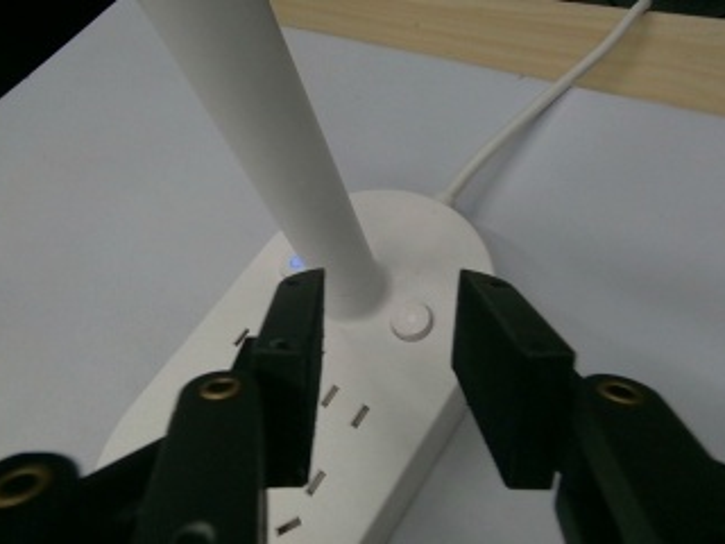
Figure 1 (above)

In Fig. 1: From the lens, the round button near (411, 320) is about 169 millimetres away.
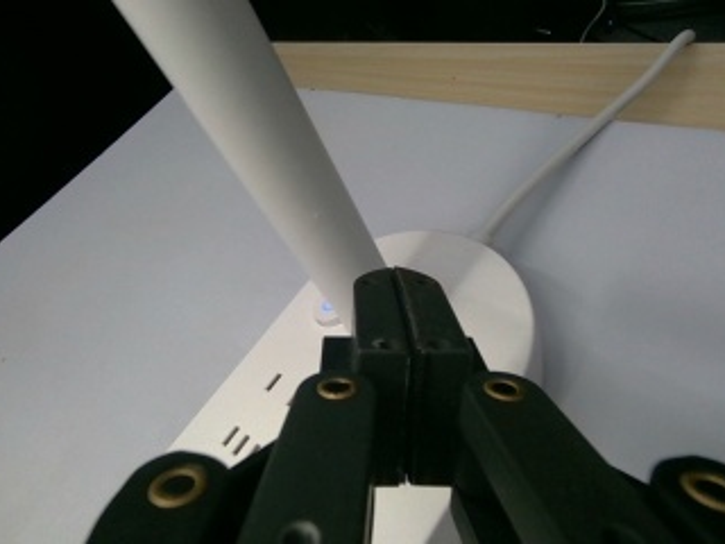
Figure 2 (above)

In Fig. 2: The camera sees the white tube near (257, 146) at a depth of 109 millimetres.
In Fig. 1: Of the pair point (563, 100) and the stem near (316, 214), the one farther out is point (563, 100).
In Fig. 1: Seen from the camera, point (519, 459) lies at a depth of 78 millimetres.
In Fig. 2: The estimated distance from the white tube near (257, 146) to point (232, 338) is 160 millimetres.
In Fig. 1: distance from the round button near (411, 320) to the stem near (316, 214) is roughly 57 millimetres
